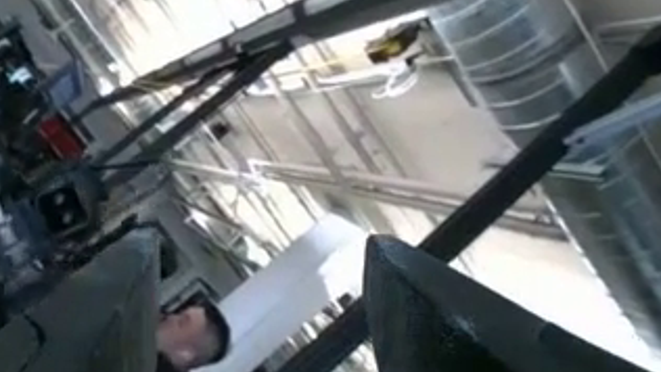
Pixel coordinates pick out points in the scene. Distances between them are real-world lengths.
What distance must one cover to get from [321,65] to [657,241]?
2200 mm

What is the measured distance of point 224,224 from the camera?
15.526 ft

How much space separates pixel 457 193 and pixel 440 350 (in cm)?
382.3

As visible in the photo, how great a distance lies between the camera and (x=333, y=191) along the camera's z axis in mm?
4801

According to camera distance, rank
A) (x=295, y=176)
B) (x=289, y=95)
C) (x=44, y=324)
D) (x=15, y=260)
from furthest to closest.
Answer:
1. (x=295, y=176)
2. (x=289, y=95)
3. (x=15, y=260)
4. (x=44, y=324)

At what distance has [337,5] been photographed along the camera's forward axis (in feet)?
8.451

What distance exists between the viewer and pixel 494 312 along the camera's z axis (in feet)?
0.272

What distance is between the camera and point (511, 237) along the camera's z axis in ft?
11.623

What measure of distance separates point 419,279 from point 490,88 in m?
2.592

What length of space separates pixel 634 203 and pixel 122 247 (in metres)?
2.533

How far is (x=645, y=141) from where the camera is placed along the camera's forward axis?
2467 mm

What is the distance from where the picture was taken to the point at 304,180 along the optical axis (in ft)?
16.251

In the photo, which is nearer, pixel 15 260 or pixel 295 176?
pixel 15 260

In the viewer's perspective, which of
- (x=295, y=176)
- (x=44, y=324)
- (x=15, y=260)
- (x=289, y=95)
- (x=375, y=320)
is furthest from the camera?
(x=295, y=176)

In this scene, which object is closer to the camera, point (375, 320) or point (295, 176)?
point (375, 320)

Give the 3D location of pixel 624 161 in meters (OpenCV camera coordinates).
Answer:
(0.933, -0.083, 2.383)

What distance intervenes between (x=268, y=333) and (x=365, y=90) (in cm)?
148.5

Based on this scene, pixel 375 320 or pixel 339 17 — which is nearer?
pixel 375 320

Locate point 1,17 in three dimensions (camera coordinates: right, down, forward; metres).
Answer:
(-2.222, -1.141, 4.238)

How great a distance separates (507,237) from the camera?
3.577m

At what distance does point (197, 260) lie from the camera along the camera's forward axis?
15.343 feet

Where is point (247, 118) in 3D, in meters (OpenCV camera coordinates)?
(-0.630, -0.513, 5.070)

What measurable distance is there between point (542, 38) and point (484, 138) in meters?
1.134
